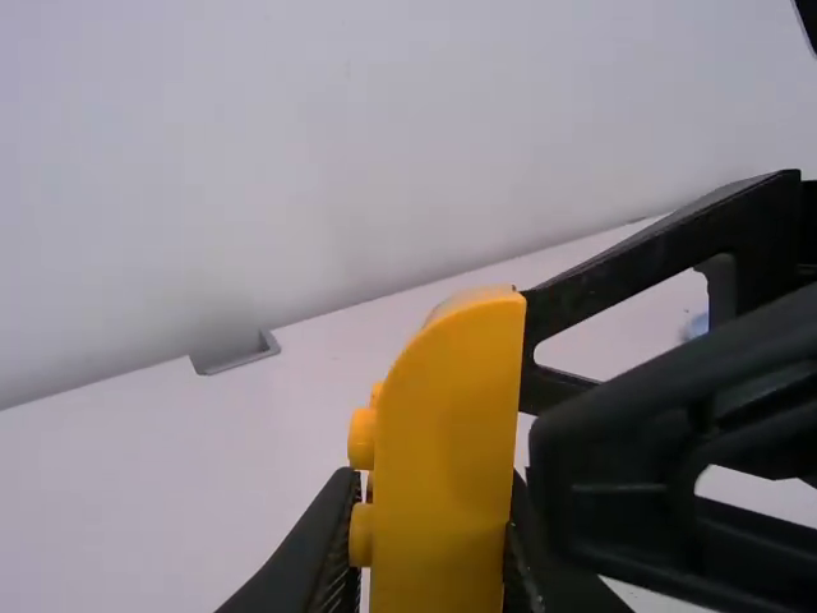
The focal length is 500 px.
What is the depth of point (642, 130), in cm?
60.4
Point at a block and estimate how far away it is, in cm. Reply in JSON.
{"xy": [447, 473], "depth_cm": 6.7}
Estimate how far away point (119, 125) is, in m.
0.305
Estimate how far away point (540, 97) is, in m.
0.483
